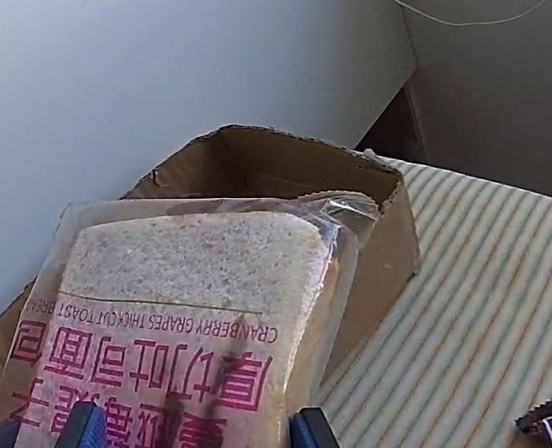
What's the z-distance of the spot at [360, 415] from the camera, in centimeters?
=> The depth is 23.3 centimeters.
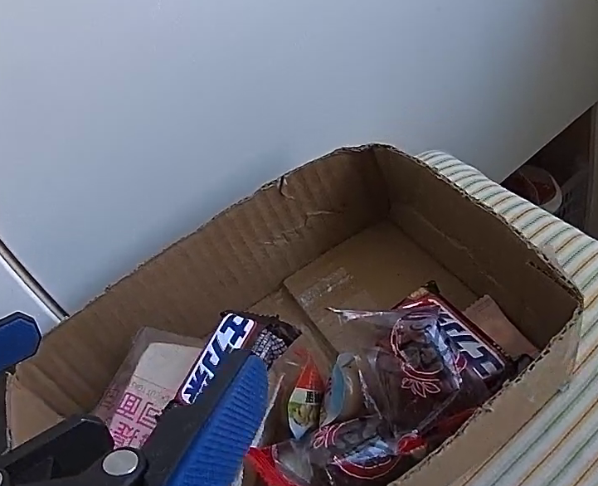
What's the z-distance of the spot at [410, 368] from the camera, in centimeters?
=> The depth is 19.1 centimeters.
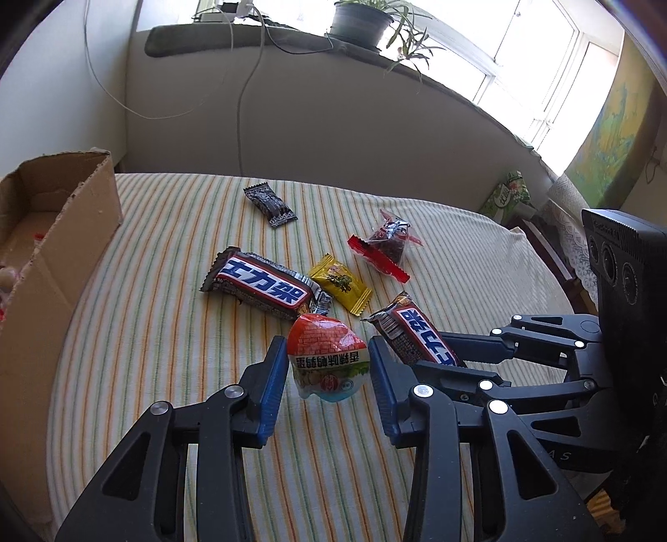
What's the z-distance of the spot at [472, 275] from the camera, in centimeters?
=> The depth is 25.7 centimeters.
